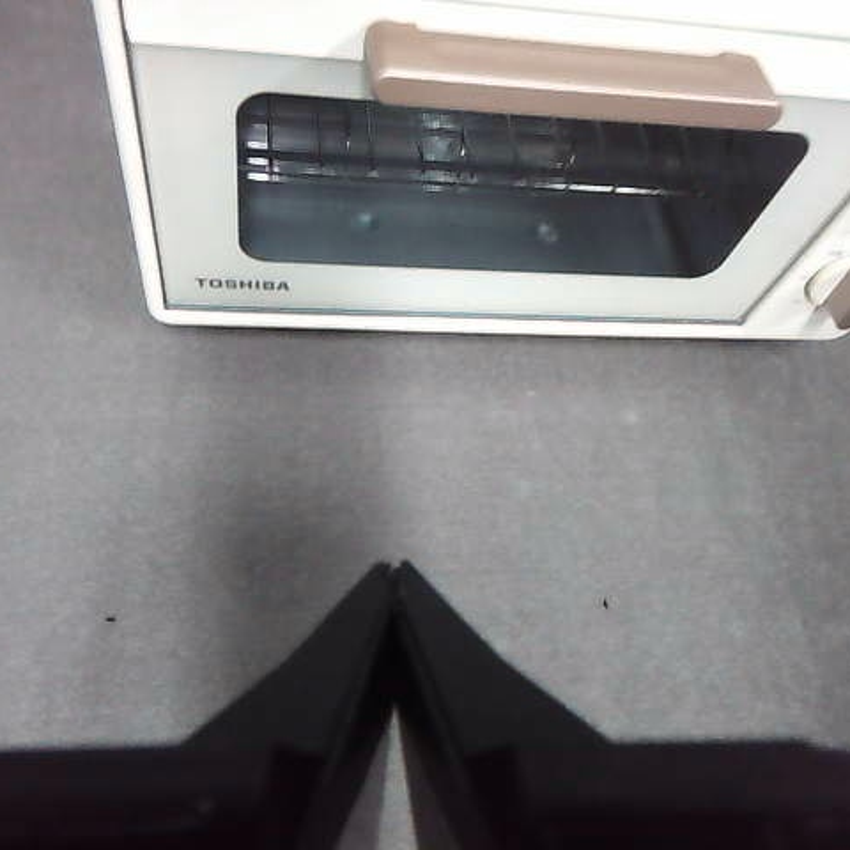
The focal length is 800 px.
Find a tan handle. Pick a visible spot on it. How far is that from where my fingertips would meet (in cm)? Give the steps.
Where the fingertips would meet: pixel (391, 588), depth ≈ 13.3 cm
Tan handle: pixel (420, 69), depth ≈ 23.9 cm
Ahead = object depth − fingertip depth = 23.9 − 13.3 = 10.6 cm
Right of the fingertips ≈ 0.8 cm
Down from the fingertips ≈ -13.2 cm
Total distance = √(ahead² + right² + down²) = √(10.6² + 0.8² + (-13.2)²) = 16.9 cm
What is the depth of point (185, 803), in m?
0.053
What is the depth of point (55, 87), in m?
0.480
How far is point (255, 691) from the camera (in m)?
0.090
